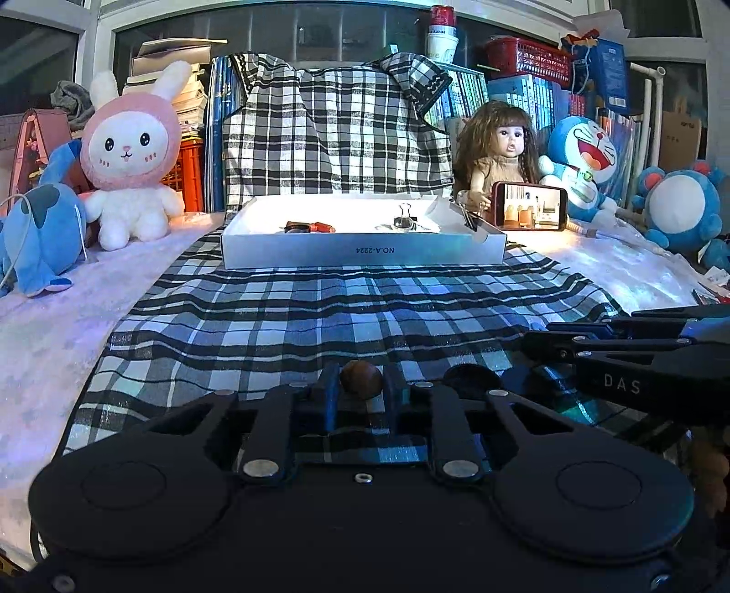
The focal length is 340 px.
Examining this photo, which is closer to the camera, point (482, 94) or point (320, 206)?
point (320, 206)

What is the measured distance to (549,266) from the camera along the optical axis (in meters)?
0.350

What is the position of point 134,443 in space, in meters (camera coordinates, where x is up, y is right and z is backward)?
(-0.035, -0.051, -0.058)

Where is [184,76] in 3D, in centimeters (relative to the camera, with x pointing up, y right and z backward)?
(33.2, -28.2, -40.8)

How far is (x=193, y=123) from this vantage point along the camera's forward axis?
18.71 inches

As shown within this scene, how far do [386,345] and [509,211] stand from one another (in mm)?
401

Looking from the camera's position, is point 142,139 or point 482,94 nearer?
point 142,139

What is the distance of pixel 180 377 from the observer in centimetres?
17.2

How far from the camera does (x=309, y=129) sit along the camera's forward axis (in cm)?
51.2

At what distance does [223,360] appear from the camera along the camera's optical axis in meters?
0.197

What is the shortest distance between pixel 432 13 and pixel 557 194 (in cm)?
53.0

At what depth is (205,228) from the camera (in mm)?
464

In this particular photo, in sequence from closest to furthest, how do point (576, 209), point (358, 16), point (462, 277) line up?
point (462, 277) → point (576, 209) → point (358, 16)

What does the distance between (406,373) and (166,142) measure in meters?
0.455

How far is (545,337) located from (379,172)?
17.71 inches

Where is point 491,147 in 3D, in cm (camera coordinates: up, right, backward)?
(24.8, 22.8, -53.8)

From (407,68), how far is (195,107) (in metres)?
0.373

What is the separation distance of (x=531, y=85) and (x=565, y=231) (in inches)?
14.21

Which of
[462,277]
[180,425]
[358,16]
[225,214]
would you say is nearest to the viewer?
[180,425]

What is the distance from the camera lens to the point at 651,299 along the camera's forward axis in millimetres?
289

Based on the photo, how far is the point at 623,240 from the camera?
0.477m

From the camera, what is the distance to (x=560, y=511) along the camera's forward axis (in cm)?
4.1

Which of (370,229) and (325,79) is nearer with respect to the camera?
(370,229)
